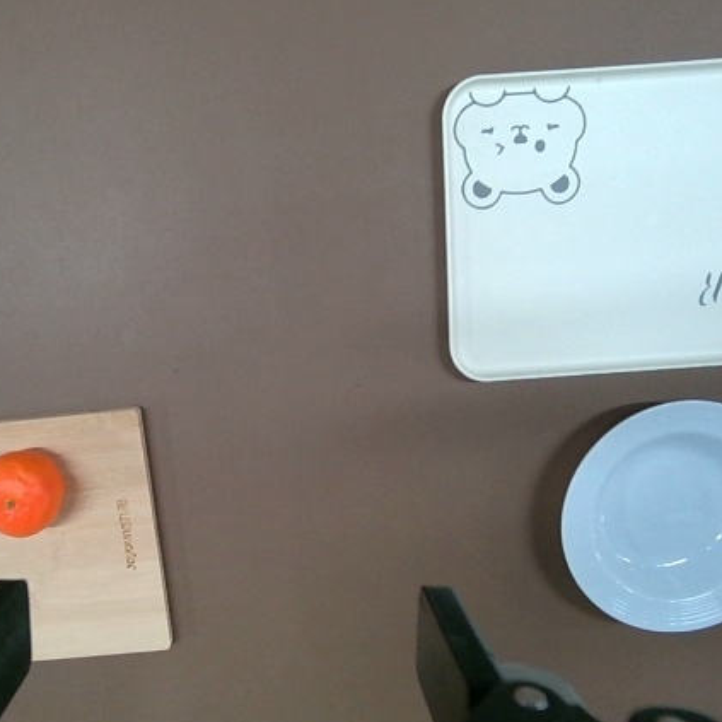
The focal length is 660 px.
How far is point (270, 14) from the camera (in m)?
0.568
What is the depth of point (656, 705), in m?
0.660
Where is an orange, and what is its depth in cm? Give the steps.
Position in the image: (19, 485)
Edges: (20, 451), (20, 536)
Span in the image = 536 - 451 = 85 px
True span ≈ 7.3 cm
Distance from the camera = focal length · true span / span in the image = 660 · 7.3 / 85 = 56.7 cm
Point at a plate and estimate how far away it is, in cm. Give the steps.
Position in the image: (683, 502)
Edges: (682, 401), (682, 630)
Span in the image = 630 - 401 = 229 px
True span ≈ 21.9 cm
Distance from the camera = focal length · true span / span in the image = 660 · 21.9 / 229 = 63.1 cm
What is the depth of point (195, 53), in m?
0.573
